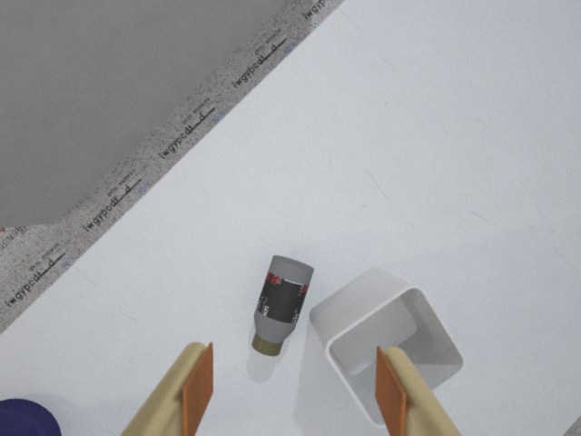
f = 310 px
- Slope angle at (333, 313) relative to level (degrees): 90
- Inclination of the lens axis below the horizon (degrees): 84
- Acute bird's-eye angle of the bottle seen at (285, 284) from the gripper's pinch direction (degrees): 73
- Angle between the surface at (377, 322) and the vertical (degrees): 90
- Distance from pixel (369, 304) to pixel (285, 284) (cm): 8
